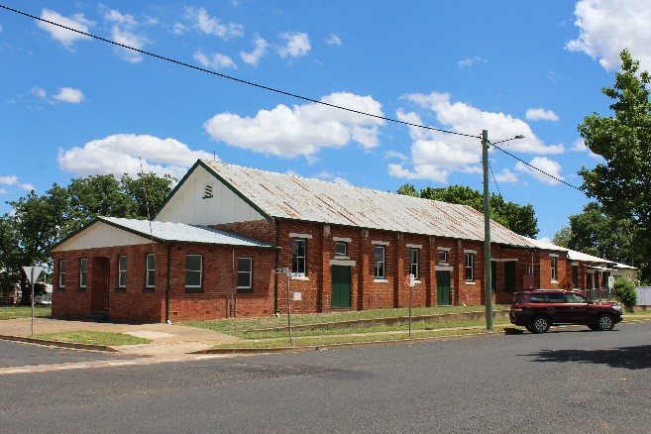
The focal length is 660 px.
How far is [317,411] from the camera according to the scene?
906cm

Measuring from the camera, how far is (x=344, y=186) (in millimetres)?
41031

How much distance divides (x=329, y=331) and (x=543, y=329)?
8384 mm

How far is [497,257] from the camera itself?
4316 cm

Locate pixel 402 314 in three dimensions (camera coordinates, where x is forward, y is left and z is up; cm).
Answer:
(2989, -351, -443)

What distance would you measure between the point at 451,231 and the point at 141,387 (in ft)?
101

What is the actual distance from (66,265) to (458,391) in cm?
2565

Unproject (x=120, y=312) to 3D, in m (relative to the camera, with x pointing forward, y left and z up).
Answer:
(27.67, 8.63, -4.02)

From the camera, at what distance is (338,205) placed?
35.9 metres

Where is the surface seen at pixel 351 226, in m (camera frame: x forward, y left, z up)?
(33.06, -1.29, -0.47)

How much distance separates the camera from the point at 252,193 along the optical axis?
32.0 metres

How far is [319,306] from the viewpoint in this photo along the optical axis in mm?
31516

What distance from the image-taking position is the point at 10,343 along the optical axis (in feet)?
68.0

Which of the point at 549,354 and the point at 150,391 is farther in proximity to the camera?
the point at 549,354

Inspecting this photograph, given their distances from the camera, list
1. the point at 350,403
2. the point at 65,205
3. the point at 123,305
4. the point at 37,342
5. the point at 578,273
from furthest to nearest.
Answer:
the point at 65,205, the point at 578,273, the point at 123,305, the point at 37,342, the point at 350,403

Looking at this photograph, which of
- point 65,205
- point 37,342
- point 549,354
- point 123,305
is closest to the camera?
point 549,354

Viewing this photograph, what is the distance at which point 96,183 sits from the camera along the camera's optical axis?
66875 millimetres

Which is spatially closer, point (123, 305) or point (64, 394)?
point (64, 394)

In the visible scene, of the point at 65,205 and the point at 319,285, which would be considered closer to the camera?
the point at 319,285

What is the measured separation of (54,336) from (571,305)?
62.9ft

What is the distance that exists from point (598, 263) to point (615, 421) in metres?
49.7

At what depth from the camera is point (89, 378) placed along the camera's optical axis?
1261 centimetres

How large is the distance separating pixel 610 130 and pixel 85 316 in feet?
77.3
